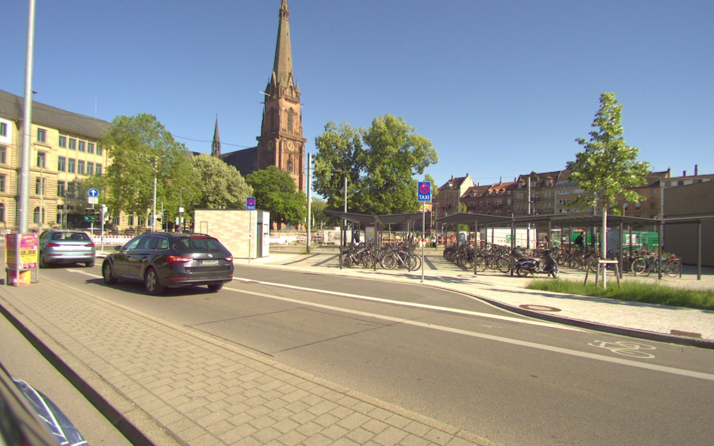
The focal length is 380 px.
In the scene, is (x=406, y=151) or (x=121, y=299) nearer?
(x=121, y=299)

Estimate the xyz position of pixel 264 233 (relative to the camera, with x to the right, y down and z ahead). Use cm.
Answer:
(-585, 64, 2405)

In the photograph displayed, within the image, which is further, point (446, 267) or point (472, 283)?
point (446, 267)

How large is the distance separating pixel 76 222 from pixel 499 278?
81.0 m

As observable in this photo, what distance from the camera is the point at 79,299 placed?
750 centimetres

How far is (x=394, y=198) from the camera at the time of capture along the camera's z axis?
5854 centimetres

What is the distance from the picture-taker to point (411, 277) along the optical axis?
1438 cm

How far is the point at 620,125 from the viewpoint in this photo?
11531 mm

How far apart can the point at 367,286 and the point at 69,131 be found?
7922 centimetres

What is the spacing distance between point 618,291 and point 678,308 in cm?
212

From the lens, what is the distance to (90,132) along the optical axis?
246 feet

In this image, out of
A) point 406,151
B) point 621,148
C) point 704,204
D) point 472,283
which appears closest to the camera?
point 621,148

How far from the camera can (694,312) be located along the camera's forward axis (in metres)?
8.03

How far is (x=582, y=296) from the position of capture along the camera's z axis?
34.1 feet

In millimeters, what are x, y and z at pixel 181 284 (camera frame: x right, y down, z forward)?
(-3900, 1325, 8399)

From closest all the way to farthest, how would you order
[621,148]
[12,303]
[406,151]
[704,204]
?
[12,303]
[621,148]
[704,204]
[406,151]

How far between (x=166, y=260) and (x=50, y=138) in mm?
76819

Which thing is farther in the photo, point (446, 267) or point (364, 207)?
point (364, 207)

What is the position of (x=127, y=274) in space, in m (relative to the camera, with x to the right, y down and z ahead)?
(-5.87, 1.27, 9.61)

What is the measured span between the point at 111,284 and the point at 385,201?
48.8 meters

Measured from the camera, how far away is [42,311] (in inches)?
250

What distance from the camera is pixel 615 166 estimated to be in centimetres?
1121

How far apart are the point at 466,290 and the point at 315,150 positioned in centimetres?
5353
